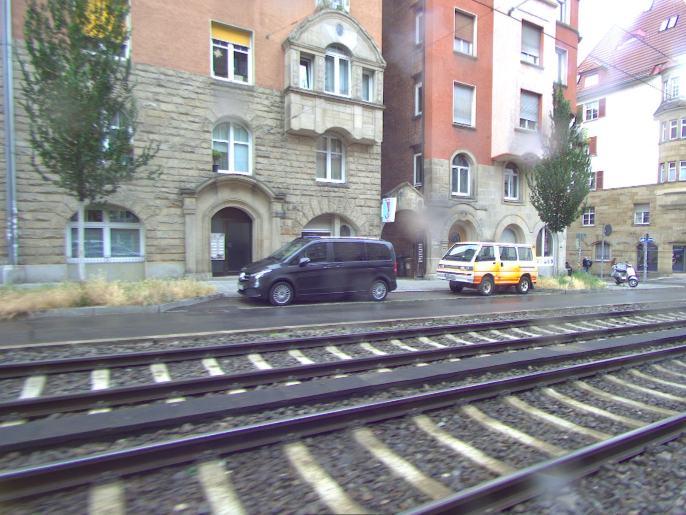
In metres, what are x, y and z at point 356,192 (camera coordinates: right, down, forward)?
(0.58, -2.70, 18.18)

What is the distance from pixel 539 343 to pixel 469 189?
1551 centimetres

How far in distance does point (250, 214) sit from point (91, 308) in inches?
305

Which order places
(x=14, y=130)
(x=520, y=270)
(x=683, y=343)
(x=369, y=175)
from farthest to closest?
(x=369, y=175), (x=520, y=270), (x=14, y=130), (x=683, y=343)

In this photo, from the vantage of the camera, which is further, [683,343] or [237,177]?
[237,177]

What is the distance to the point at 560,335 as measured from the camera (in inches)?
309

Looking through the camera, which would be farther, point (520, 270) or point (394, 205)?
point (394, 205)

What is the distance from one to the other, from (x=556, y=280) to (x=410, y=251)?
6856mm

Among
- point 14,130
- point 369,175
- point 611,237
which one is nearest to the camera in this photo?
point 14,130

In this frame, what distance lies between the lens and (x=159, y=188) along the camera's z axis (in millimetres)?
14341

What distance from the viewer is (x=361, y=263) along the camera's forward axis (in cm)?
1282

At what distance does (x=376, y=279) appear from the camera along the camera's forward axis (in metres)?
13.2

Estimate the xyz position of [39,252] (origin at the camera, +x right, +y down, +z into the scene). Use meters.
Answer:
(-9.06, -0.12, 12.78)

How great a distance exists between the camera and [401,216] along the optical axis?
22174 millimetres

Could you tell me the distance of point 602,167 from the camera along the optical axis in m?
39.2

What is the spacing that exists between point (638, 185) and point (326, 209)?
32642 millimetres

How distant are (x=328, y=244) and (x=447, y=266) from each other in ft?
18.2

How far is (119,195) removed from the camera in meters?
13.8

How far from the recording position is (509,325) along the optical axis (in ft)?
30.0

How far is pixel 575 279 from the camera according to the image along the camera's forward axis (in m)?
18.8

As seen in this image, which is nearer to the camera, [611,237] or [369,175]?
[369,175]

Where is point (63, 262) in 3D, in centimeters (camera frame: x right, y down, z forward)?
(-860, 13, 1316)

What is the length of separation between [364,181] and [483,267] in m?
6.18
